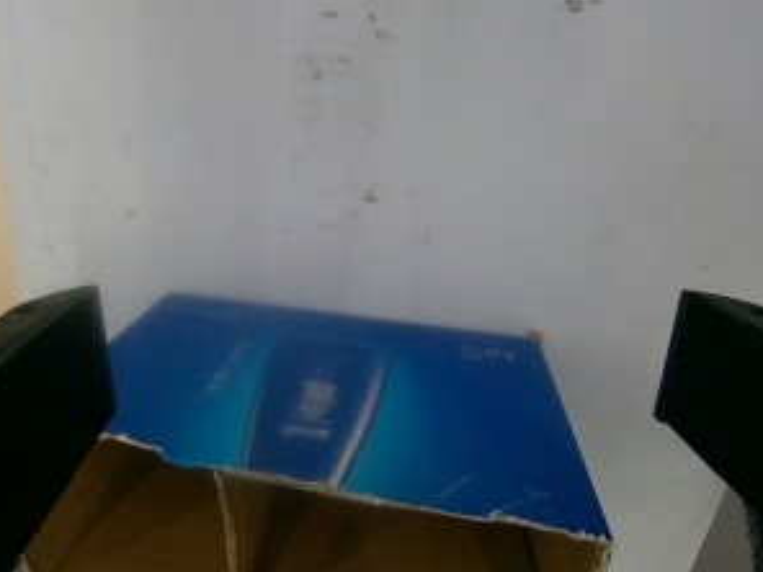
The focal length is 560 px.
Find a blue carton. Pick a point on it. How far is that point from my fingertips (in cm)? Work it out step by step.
Where the fingertips would meet: pixel (375, 324), depth ~ 11.4 cm
Blue carton: pixel (369, 416), depth ~ 26.2 cm
Ahead = object depth - fingertip depth = 26.2 - 11.4 = 14.8 cm
Right of the fingertips ~ 1.0 cm
Down from the fingertips ~ 5.3 cm
Total distance = sqrt(ahead**2 + right**2 + down**2) = sqrt(14.8**2 + 1.0**2 + 5.3**2) = 15.8 cm
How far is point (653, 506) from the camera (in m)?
0.388
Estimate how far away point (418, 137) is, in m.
0.318
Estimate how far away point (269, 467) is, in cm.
22.3
